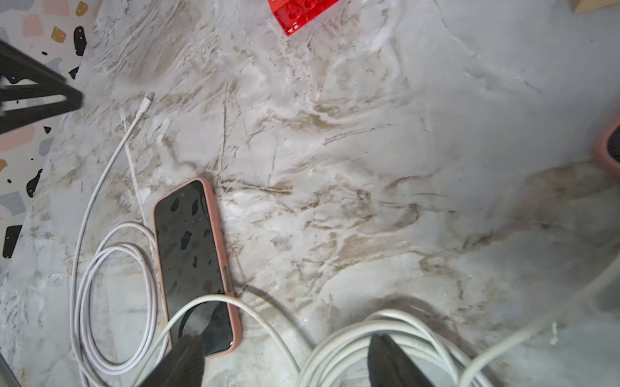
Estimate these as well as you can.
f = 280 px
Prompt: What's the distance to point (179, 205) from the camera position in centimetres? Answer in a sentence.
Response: Along the camera's viewing axis, point (179, 205) is 26.8 centimeters out.

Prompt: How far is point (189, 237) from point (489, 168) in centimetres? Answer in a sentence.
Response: distance from point (189, 237) to point (489, 168) is roughly 24.2 centimeters

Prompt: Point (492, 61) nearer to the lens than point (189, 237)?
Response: Yes.

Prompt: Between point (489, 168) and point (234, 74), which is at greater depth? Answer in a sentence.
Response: Of point (489, 168) and point (234, 74), the more distant from the viewpoint is point (234, 74).

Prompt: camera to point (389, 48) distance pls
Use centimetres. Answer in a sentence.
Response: The camera sees point (389, 48) at a depth of 22.8 centimeters.

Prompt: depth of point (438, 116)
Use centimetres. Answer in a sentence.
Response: In camera coordinates, point (438, 116) has a depth of 20.5 centimeters.

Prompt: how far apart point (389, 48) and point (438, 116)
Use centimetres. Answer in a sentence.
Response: Going straight from point (389, 48) to point (438, 116) covers 6.8 centimeters.

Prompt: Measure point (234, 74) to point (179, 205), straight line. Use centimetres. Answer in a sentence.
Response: The 3D distance between point (234, 74) and point (179, 205) comes to 13.8 centimeters.

